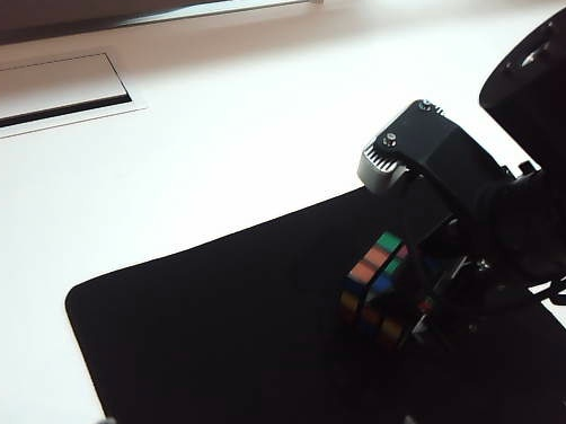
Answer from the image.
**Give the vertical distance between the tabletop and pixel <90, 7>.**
0.037 meters

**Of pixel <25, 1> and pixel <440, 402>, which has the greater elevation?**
pixel <25, 1>

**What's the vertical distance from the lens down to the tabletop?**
0.368 meters

